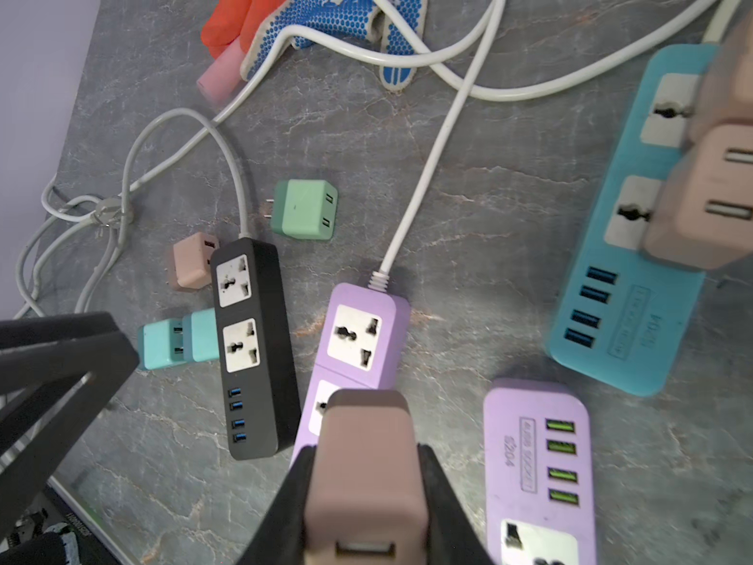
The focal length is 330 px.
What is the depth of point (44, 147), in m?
0.504
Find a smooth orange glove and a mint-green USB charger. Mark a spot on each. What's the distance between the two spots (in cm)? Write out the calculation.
Smooth orange glove: at (224, 27), depth ~ 29.6 cm
Mint-green USB charger: at (305, 198), depth ~ 25.2 cm
Difference across the image ~ 17.6 cm
Depth difference = 29.6 - 25.2 = 4.4 cm
Distance = sqrt(difference across the image**2 + depth difference**2) = sqrt(17.6**2 + 4.4**2) = 18.1 cm
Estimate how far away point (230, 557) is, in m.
0.276
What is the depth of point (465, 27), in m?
0.240
